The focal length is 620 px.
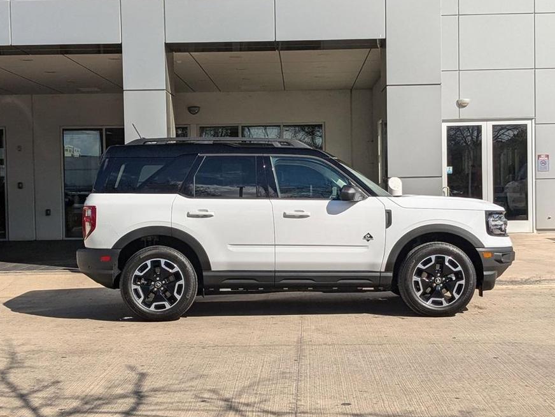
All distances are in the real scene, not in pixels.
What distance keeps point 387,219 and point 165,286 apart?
260cm

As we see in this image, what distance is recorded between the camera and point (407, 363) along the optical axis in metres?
5.37

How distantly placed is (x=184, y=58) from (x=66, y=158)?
633 centimetres

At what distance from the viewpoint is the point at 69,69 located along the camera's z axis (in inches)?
516

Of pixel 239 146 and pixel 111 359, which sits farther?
pixel 239 146

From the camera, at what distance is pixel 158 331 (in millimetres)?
6727

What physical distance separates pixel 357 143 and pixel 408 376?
12.3 m

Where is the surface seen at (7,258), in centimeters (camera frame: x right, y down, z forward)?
(-563, 104, 1304)

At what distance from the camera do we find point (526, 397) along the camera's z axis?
4.47 m

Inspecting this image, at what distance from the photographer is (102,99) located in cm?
1682

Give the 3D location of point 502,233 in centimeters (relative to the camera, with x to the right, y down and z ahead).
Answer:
(257, 29, 711)

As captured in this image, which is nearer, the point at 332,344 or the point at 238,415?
the point at 238,415

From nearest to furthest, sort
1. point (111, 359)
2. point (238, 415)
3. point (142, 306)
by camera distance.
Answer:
point (238, 415), point (111, 359), point (142, 306)

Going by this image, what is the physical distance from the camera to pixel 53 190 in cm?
1689

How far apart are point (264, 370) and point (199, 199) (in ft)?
8.04

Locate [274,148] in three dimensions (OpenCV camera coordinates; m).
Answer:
(-0.03, -0.69, 7.24)

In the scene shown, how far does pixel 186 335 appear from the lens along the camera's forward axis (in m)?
6.57

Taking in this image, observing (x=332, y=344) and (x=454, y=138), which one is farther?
(x=454, y=138)

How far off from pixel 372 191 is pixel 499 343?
2141 mm

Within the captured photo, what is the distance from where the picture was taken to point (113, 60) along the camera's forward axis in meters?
12.2

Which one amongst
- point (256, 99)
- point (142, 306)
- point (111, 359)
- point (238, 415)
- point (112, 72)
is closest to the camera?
point (238, 415)

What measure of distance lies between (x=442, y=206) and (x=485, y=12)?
9310mm

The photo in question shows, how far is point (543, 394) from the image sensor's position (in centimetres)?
453
